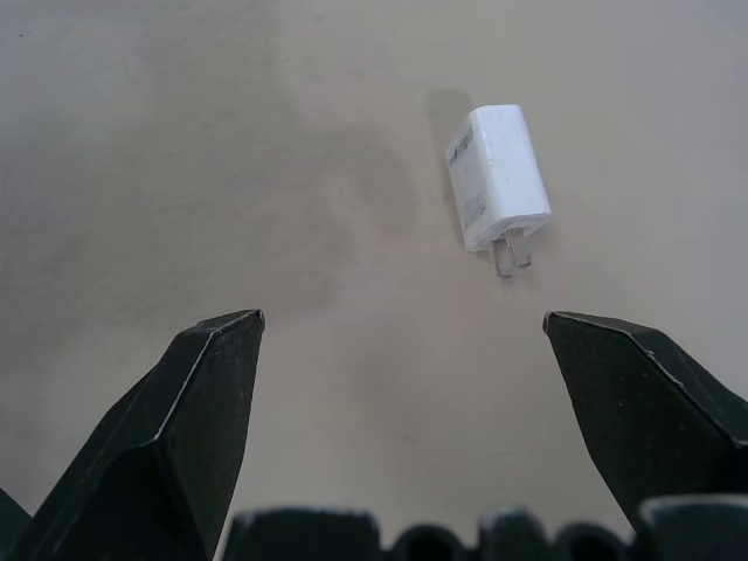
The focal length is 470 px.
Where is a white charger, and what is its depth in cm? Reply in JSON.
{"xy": [499, 177], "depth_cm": 16.4}
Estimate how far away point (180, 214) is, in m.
0.178
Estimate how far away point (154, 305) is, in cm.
16.9
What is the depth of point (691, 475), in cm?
6.3
